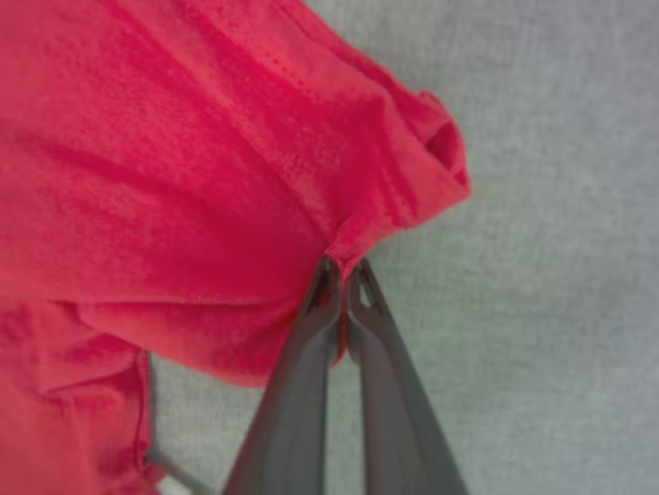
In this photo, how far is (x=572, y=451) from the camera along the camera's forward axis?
0.141m

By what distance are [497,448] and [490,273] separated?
0.080m

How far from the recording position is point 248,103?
92 mm

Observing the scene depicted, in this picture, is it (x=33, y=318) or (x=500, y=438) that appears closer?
(x=33, y=318)

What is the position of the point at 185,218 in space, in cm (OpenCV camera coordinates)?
(-4.3, -0.9, 10.0)

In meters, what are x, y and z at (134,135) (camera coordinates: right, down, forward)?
(-0.054, -0.031, 0.093)

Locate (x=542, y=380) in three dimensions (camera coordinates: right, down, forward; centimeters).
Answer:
(8.4, 5.2, 12.7)

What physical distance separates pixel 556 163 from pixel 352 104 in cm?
7.0

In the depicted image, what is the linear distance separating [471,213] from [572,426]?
109 mm

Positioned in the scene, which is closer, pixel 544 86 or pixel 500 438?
pixel 544 86

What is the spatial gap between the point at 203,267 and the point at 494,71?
4.14 inches

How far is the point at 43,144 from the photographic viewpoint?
0.300ft

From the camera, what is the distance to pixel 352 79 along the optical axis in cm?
8.8

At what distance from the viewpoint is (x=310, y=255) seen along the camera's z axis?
103 millimetres

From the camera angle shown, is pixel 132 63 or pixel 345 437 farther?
pixel 345 437

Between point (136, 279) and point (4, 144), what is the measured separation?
0.050 m

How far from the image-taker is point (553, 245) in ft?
0.368

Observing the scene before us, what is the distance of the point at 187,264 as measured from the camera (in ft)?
0.333

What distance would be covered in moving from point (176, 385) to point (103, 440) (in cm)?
3.1

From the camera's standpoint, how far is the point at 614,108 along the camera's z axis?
0.336ft

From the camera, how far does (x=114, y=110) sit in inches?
3.57
